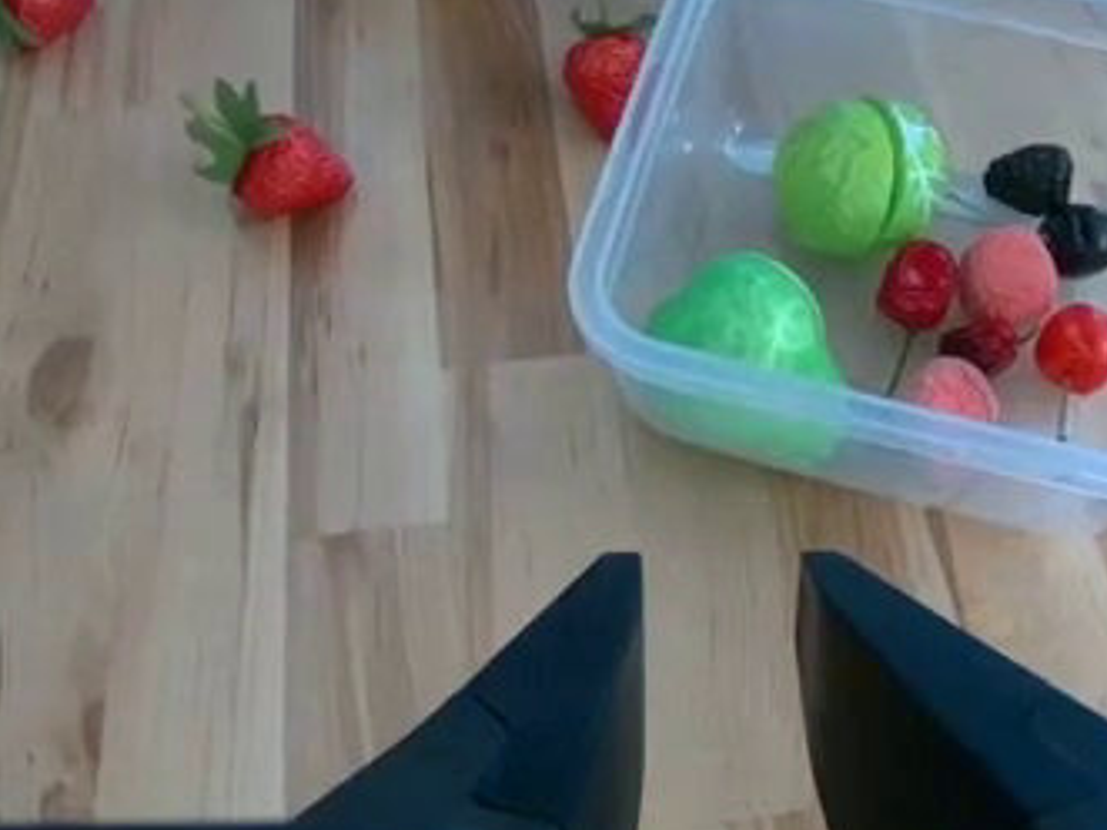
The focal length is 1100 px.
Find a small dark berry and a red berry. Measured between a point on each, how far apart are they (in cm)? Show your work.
Small dark berry: at (1025, 175), depth ≈ 33.8 cm
Red berry: at (1075, 343), depth ≈ 31.0 cm
Difference across the image ≈ 5.4 cm
Depth difference = 33.8 − 31.0 = 2.8 cm
Straight-line distance = √(difference across the image² + depth difference²) = √(5.4² + 2.8²) = 6.1 cm
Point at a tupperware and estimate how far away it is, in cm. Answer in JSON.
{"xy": [824, 8], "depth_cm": 35.5}
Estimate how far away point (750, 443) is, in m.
0.288
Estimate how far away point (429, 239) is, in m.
0.335
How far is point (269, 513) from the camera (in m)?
0.289
